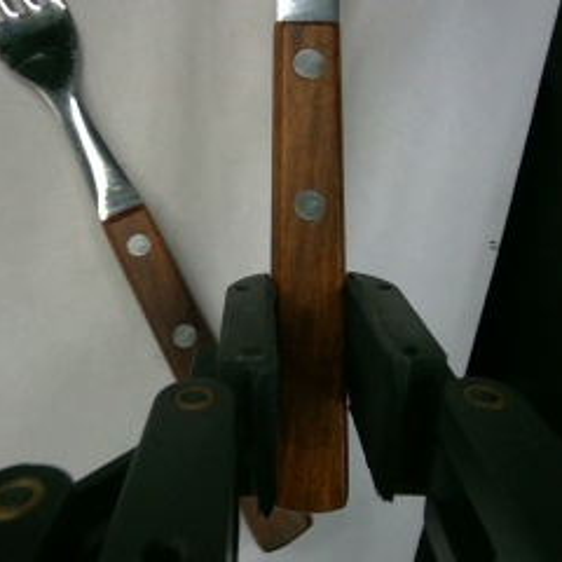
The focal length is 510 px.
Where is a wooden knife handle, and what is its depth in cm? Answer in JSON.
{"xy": [305, 244], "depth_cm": 8.8}
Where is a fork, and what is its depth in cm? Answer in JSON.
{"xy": [33, 36], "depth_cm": 14.3}
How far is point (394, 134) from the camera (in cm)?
15.7
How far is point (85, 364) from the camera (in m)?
0.14
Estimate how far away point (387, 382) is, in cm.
7.1
